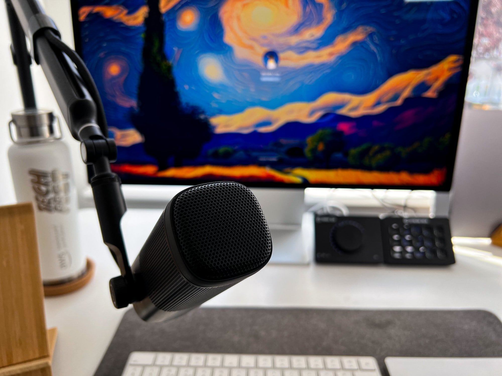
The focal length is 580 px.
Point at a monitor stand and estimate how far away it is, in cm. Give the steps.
Position in the image: (285, 224)
Edges: (276, 188), (295, 263)
Size in pixels = sqrt((295 - 276)^2 + (263 - 188)^2) = 77 px
Physical size: about 13.6 cm
Distance = focal length * physical size / size in pixels = 580 * 13.6 / 77 = 102.4 cm
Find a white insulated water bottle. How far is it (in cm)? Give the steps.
Position in the image: (47, 192)
Edges: (28, 109), (67, 280)
Size in pixels = sqrt((67 - 28)^2 + (280 - 109)^2) = 175 px
Physical size: about 24.4 cm
Distance = focal length * physical size / size in pixels = 580 * 24.4 / 175 = 80.9 cm
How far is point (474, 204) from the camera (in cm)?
100.2
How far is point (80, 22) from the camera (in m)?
0.860
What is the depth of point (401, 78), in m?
0.877
